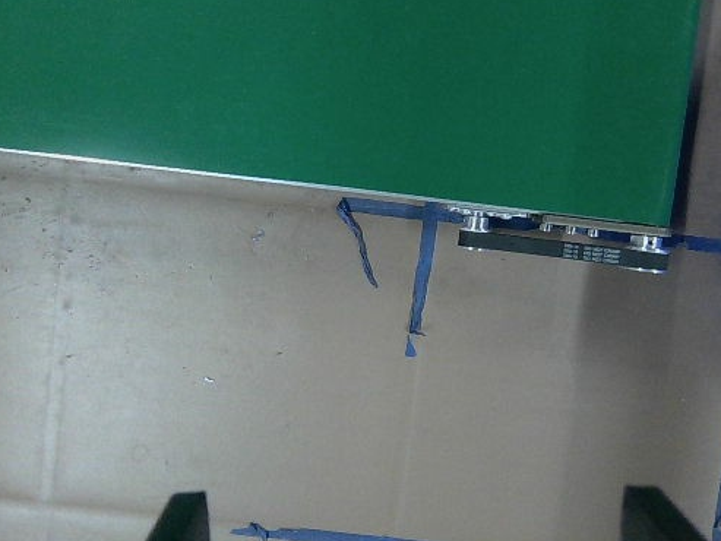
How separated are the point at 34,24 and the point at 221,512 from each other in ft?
1.113

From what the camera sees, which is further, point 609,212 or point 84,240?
point 84,240

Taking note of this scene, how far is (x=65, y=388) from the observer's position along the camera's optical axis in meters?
0.475

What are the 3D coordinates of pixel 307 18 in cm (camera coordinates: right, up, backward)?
(-3.0, 14.5, -38.8)

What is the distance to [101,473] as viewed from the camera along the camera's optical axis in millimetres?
482

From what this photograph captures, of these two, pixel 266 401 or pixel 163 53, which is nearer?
pixel 163 53

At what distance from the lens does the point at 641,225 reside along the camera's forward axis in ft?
1.295

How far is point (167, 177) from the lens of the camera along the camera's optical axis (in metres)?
0.462

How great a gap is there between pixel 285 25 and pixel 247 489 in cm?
31.2

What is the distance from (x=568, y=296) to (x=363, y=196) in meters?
0.158

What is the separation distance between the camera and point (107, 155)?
391 millimetres

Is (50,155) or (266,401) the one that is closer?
(50,155)

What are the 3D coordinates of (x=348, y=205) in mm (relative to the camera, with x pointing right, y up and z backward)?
(-8, 45, -464)

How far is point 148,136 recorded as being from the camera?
39.1 cm

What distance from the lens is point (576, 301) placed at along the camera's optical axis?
472 millimetres

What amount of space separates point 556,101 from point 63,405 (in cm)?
38.3

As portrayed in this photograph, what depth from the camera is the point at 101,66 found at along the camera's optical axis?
38.8 centimetres

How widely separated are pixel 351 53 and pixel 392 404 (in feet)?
0.780

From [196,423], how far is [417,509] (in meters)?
0.168

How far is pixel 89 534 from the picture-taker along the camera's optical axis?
0.486 m

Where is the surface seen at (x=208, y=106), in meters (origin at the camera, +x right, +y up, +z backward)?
(-0.087, 0.095, -0.390)
